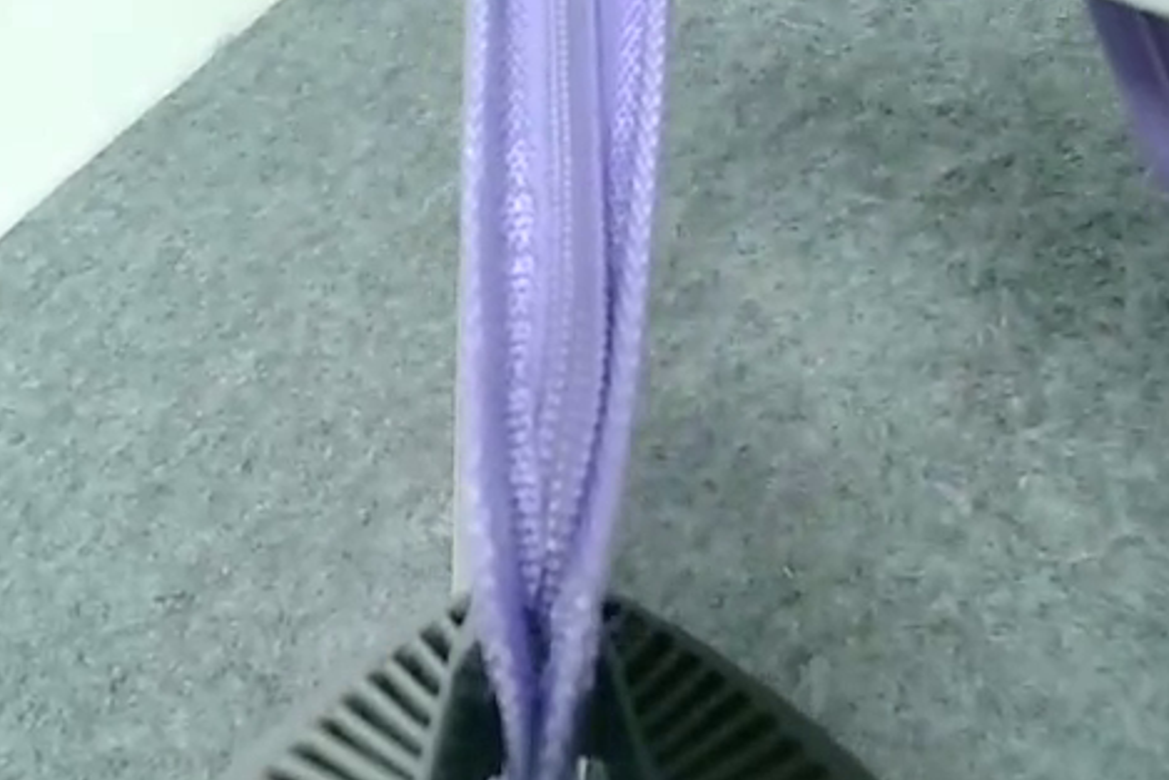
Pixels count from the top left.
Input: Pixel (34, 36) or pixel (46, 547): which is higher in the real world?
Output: pixel (34, 36)
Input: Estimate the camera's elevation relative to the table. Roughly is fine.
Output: 11 inches
